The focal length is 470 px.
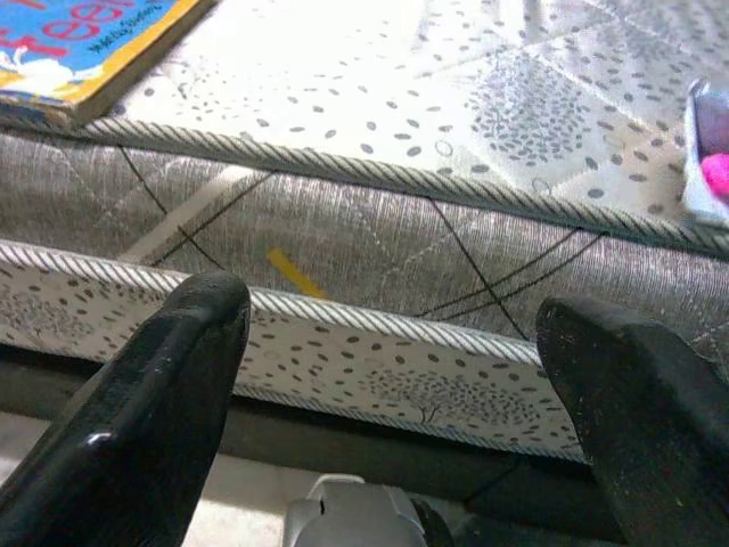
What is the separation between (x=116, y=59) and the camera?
226 millimetres

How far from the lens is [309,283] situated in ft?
0.734

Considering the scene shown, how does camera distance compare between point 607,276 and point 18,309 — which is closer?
point 607,276

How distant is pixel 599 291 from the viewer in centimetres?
20.3

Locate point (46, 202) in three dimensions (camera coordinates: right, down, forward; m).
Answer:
(-0.155, -0.037, 0.223)

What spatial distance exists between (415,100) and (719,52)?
0.746 ft

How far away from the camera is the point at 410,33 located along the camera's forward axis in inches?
11.04

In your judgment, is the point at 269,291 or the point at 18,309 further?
the point at 18,309

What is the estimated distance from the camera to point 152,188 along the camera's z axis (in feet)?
0.696

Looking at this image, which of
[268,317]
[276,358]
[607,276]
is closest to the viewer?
[607,276]

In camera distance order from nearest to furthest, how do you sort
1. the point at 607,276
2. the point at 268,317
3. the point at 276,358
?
the point at 607,276, the point at 268,317, the point at 276,358

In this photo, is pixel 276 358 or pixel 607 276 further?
pixel 276 358

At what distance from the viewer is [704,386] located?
6.0cm

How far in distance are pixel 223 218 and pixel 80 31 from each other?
0.135 meters

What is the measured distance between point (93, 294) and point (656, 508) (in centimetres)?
28.1

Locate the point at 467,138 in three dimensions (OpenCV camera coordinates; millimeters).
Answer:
(50, -68, 224)

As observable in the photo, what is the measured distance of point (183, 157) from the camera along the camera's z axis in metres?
0.207

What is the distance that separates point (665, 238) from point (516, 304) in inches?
2.72

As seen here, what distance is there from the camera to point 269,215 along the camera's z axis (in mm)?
209

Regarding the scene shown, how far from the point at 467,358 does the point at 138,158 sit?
18.6 cm

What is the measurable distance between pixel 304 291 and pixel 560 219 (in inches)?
4.84

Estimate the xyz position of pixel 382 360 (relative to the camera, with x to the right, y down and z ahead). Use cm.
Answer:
(0.9, 4.7, 25.8)

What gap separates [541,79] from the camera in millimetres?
262
